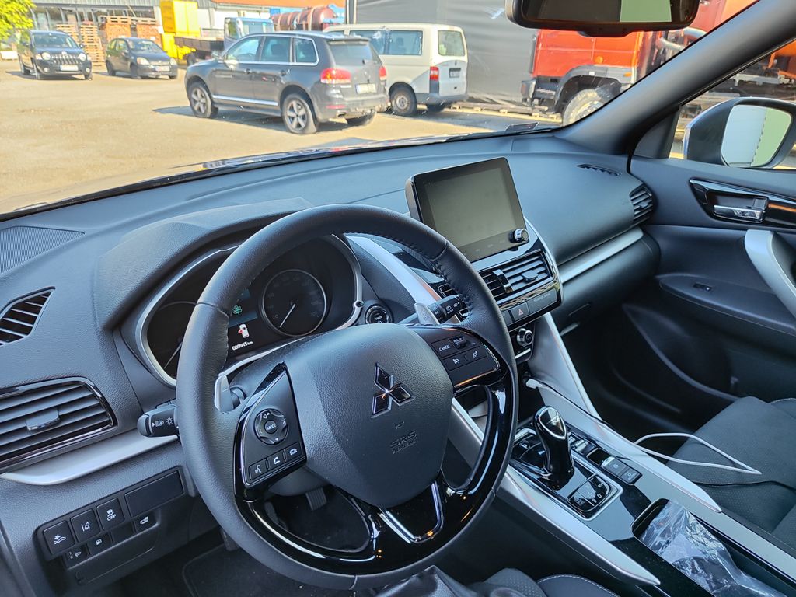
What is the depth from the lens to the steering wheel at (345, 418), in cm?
55.8
